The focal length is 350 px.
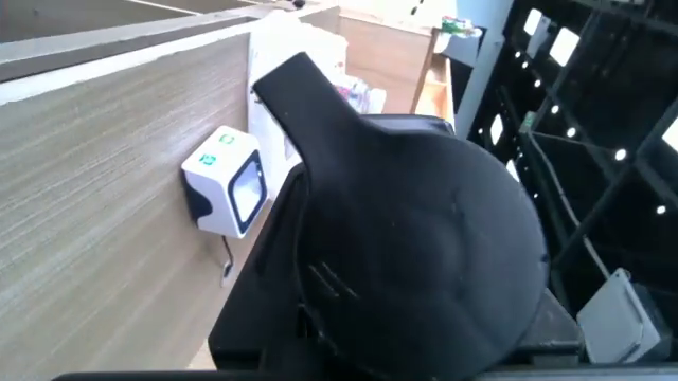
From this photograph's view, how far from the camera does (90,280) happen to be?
0.318 m

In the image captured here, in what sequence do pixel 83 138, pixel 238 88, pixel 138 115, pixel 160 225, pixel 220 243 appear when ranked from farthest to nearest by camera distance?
pixel 220 243
pixel 238 88
pixel 160 225
pixel 138 115
pixel 83 138

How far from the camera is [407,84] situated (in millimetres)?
978

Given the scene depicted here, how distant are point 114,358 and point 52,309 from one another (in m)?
0.137

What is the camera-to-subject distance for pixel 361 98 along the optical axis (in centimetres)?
53.0

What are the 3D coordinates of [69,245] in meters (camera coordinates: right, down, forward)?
(-0.224, 0.047, 0.284)

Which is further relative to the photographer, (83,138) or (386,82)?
(386,82)

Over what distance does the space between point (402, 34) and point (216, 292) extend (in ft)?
2.536

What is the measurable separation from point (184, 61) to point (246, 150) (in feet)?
0.417

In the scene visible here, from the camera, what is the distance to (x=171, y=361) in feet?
1.736

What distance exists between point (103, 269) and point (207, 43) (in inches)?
10.42

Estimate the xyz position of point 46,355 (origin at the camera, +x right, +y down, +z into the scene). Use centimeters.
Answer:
(-24.9, 14.2, 29.1)

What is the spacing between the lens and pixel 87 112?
0.266 m

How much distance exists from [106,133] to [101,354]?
0.782ft

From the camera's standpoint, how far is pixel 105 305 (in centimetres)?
34.6

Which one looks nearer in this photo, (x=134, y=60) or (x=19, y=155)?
(x=19, y=155)

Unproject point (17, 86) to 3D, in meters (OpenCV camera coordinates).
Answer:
(-0.213, -0.068, 0.227)

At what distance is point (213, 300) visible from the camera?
62.4 cm

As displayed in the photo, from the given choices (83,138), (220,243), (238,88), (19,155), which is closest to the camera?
(19,155)

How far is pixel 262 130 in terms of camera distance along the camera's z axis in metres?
0.516

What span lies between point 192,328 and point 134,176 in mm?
340

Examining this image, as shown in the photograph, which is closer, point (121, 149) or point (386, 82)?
point (121, 149)

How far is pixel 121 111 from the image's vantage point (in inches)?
11.79
